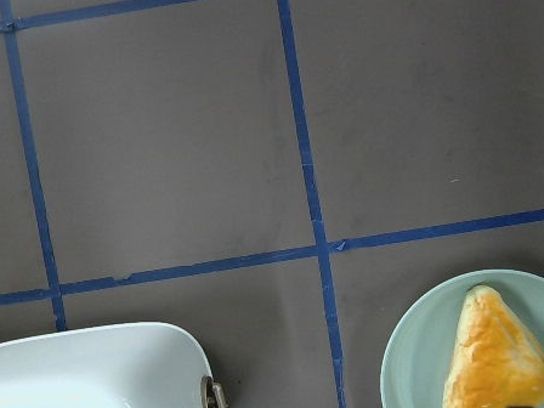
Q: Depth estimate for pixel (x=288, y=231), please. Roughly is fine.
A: 499 millimetres.
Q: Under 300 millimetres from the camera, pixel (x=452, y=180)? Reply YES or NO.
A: NO.
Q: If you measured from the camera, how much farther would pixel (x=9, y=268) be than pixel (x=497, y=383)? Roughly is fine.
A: 78 millimetres.
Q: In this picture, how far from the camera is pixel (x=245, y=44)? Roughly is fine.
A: 493 millimetres.
